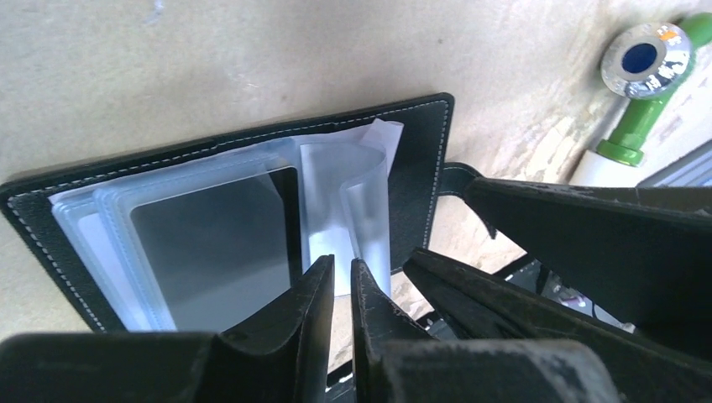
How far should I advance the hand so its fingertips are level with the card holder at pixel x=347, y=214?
About 1.4 centimetres
